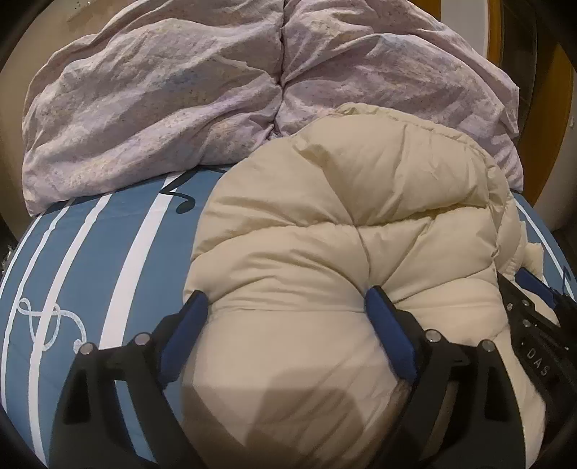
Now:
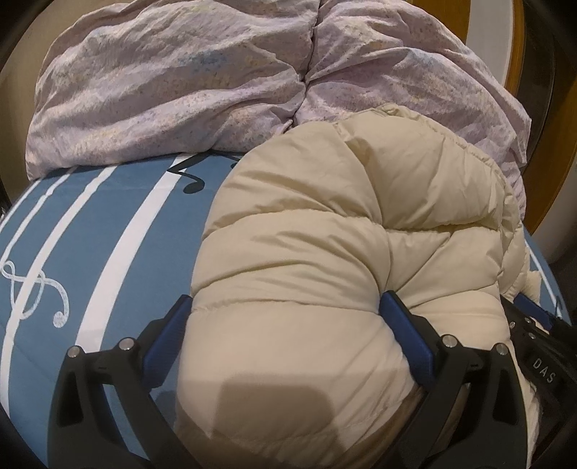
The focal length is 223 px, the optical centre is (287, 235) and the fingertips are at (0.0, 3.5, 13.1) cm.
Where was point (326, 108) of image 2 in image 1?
[304, 108]
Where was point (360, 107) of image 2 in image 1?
[338, 102]
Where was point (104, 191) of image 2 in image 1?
[103, 220]
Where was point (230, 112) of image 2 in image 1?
[211, 127]
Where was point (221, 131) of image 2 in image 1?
[205, 146]
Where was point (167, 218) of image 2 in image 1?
[164, 240]
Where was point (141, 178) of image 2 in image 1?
[136, 202]
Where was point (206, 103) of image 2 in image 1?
[186, 122]
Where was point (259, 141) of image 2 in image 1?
[242, 152]
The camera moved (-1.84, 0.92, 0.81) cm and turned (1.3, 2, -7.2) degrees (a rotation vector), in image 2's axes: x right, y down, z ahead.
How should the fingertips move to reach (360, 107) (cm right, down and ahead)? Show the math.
Match in image 1: (338, 102)
Lens distortion: too large to triangulate
Depth by eye ≈ 25.4 cm
Right of the camera ≈ 9.9 cm
Down from the camera ≈ -17.4 cm
Offset = (right, down, depth) - fingertips = (9.9, -17.4, 25.4) - (0.0, 3.5, 13.1) = (9.9, -20.9, 12.3) cm
Would the fingertips close on that exact spot? no
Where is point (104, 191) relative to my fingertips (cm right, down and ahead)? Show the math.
Match in image 1: (103, 220)
Lens distortion: too large to triangulate
Depth by eye ≈ 21.1 cm
Right of the camera ≈ -23.9 cm
Down from the camera ≈ -5.8 cm
Offset = (right, down, depth) - fingertips = (-23.9, -5.8, 21.1) - (0.0, 3.5, 13.1) = (-23.9, -9.3, 8.0) cm
Would the fingertips close on that exact spot? no
